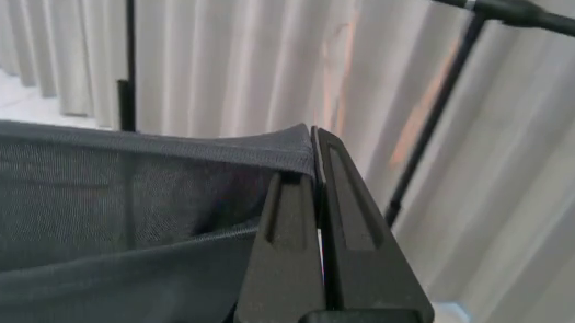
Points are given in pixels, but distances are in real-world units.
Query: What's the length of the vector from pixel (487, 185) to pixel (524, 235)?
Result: 201 millimeters.
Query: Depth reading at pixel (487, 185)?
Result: 1165 millimeters.
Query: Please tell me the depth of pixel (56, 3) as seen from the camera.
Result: 1683 millimeters.
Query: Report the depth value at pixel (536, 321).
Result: 1263 millimeters.
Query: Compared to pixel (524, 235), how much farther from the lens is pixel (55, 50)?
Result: 636 millimeters.
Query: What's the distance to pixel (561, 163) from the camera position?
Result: 1049 millimeters.
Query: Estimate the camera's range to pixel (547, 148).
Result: 1064 millimeters.
